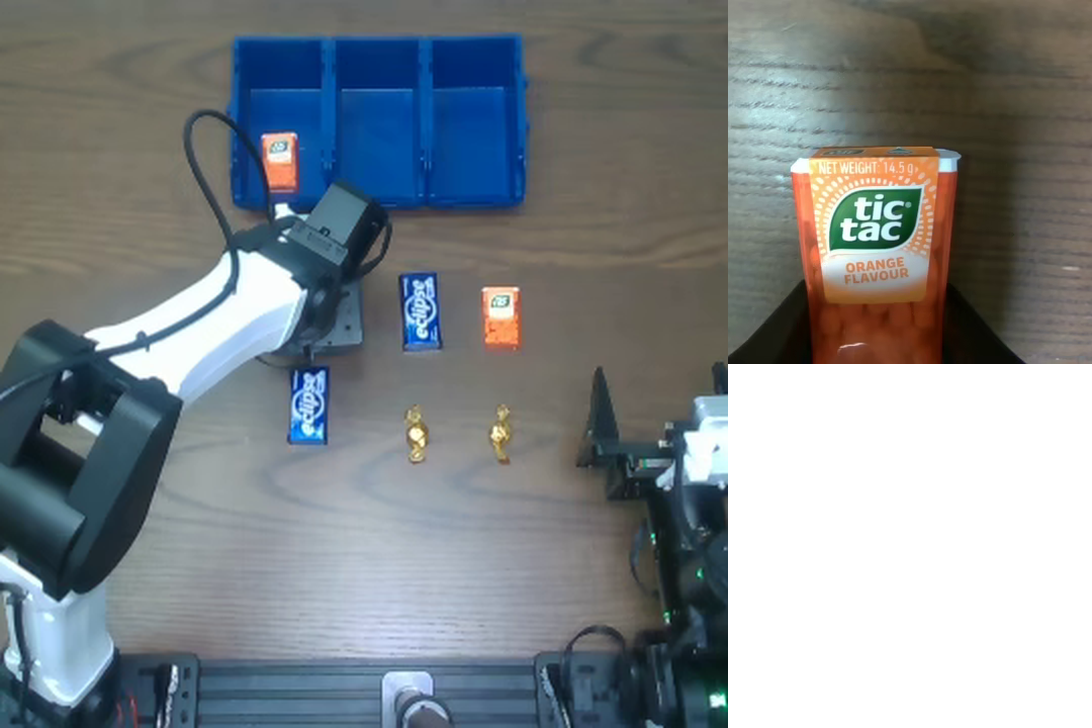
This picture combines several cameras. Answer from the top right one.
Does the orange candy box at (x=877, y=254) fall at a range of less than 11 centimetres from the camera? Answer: yes
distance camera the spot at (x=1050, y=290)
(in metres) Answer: Looking through the camera, the spot at (x=1050, y=290) is about 0.102 metres away.
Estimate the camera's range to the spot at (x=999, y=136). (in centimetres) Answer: Relative to the camera, the spot at (x=999, y=136) sits at a depth of 9.0 centimetres.
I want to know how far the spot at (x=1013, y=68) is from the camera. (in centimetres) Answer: The distance between the lens and the spot at (x=1013, y=68) is 8.7 centimetres.
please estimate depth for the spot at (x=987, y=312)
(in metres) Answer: The spot at (x=987, y=312) appears at a camera distance of 0.101 metres.
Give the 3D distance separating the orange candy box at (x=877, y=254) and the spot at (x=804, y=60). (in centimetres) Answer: The orange candy box at (x=877, y=254) and the spot at (x=804, y=60) sit about 5.1 centimetres from each other.
